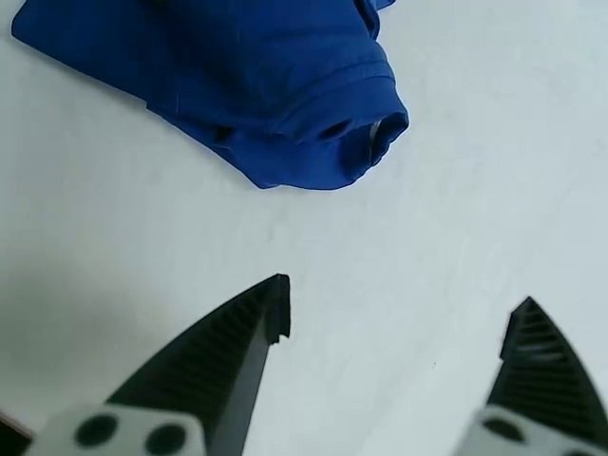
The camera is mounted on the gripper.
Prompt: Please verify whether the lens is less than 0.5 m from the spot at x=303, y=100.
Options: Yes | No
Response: Yes

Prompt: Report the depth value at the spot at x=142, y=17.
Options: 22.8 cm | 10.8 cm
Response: 22.8 cm

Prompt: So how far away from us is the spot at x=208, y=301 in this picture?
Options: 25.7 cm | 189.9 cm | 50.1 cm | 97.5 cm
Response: 25.7 cm

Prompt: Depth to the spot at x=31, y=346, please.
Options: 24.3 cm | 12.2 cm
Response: 24.3 cm

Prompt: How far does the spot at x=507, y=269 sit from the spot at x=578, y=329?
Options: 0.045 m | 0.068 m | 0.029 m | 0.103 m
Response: 0.068 m

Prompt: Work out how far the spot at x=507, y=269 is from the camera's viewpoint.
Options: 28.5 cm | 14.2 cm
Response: 28.5 cm

